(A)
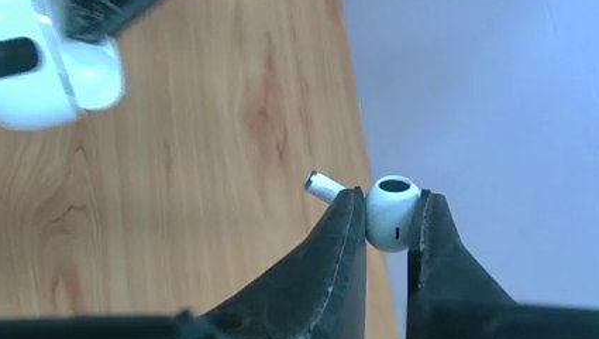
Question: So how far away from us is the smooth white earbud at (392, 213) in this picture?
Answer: 5.1 inches

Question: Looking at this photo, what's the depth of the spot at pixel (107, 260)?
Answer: 16.8 inches

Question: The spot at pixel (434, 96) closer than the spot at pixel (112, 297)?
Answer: No

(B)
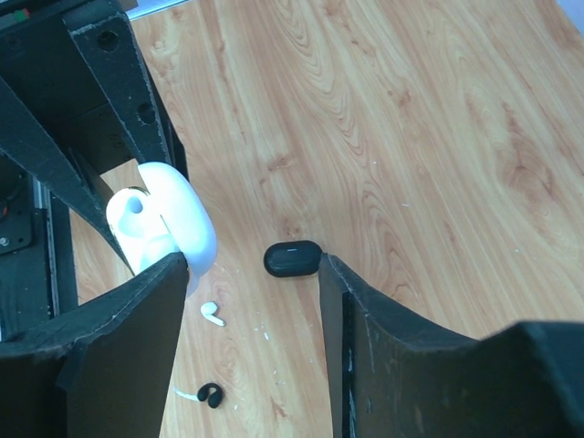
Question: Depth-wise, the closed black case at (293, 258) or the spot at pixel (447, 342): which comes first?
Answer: The spot at pixel (447, 342)

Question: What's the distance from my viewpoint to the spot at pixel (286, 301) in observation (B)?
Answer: 17.4 inches

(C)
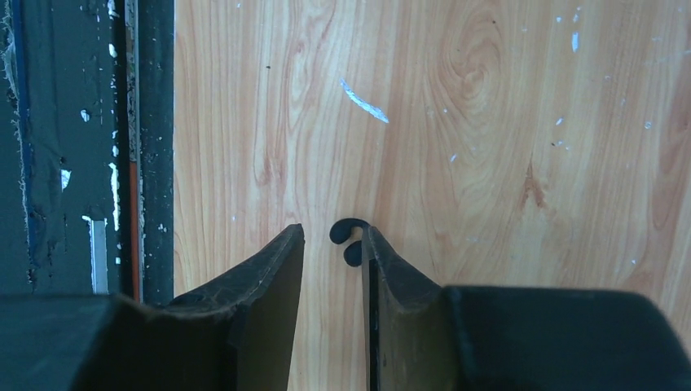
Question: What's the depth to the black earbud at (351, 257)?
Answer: 7.8 inches

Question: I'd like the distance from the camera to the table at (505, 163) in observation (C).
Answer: 7.1 inches

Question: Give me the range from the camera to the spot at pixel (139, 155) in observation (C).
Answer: 8.7 inches

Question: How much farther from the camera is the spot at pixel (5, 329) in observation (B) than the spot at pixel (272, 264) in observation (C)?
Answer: 13.7 inches

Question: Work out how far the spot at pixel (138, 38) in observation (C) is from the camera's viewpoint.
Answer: 8.1 inches

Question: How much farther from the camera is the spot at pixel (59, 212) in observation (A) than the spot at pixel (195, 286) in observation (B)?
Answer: 9.9 inches

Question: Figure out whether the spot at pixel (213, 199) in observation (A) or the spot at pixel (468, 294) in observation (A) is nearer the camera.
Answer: The spot at pixel (468, 294) in observation (A)

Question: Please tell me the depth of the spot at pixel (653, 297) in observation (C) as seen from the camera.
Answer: 7.1 inches

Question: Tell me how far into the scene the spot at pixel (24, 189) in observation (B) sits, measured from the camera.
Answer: 19.7 inches

